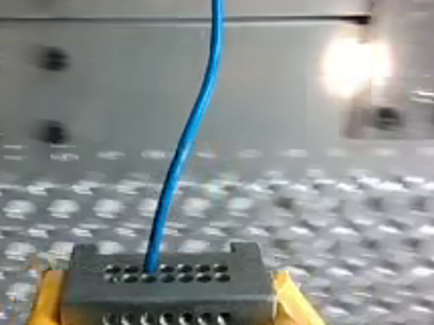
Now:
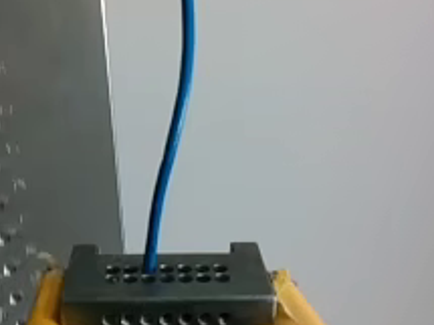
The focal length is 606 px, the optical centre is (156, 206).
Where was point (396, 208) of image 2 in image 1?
out of view
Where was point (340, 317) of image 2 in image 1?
out of view
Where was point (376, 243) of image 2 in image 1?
out of view
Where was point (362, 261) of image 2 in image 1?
out of view
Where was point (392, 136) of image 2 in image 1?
out of view
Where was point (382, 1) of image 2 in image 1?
out of view
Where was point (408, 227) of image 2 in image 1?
out of view
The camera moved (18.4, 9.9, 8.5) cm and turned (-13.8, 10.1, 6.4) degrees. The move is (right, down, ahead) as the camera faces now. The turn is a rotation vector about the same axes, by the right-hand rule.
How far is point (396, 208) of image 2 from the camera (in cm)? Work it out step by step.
Same point in image 1: out of view, so can't triangulate
Depth by eye ≈ 126.7 cm
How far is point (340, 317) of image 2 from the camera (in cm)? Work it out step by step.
Same point in image 1: out of view, so can't triangulate
Depth by eye ≈ 137.6 cm
